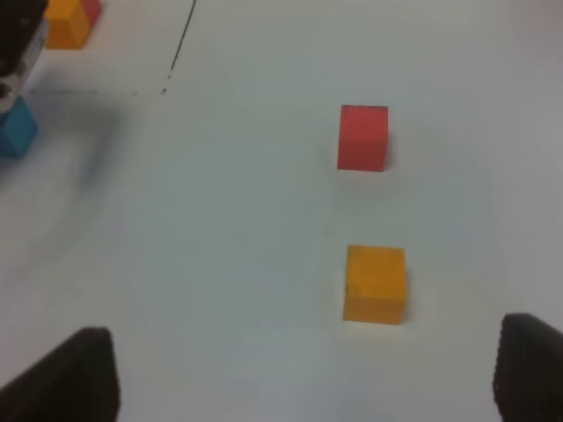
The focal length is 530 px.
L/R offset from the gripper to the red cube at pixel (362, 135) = Right 3 inches
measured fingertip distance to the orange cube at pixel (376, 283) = 10 inches
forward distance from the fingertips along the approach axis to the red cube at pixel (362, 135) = 13 inches
